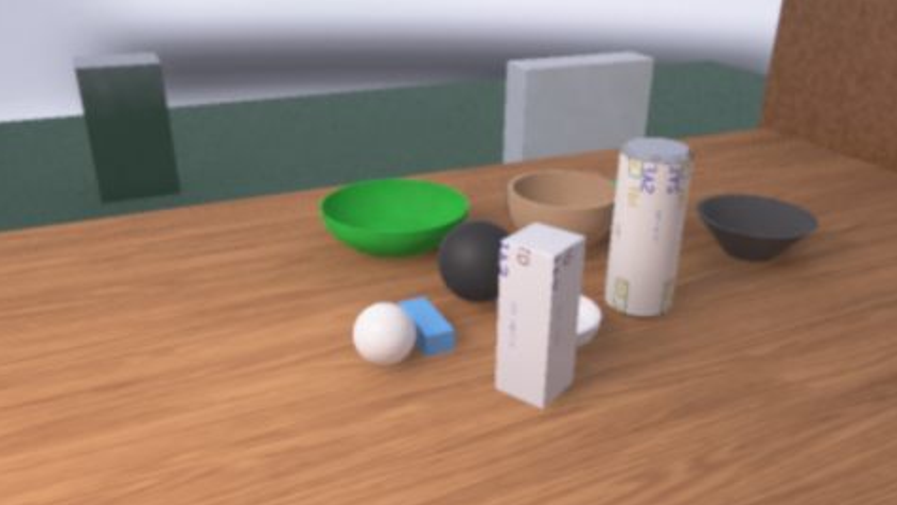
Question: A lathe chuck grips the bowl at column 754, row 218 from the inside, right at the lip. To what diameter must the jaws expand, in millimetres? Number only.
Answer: 99

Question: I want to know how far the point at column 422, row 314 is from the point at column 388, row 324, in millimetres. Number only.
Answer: 55

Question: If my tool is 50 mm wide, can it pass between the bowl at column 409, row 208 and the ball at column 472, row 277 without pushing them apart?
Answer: no

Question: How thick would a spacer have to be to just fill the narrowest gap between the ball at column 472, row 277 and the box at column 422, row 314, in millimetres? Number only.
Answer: 22

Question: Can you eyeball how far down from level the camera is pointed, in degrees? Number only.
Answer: 25

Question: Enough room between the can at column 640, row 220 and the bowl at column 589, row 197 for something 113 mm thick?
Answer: no

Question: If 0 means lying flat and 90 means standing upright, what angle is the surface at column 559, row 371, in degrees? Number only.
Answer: 90

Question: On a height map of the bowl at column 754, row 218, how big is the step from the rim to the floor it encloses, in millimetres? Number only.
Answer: 33

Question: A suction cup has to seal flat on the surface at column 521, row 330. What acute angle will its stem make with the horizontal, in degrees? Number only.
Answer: 0

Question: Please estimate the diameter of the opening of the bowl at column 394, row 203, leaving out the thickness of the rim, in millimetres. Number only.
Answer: 133

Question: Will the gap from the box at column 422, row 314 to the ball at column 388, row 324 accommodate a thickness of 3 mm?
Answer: yes

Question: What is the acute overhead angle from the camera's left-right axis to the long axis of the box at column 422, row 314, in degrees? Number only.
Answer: 66

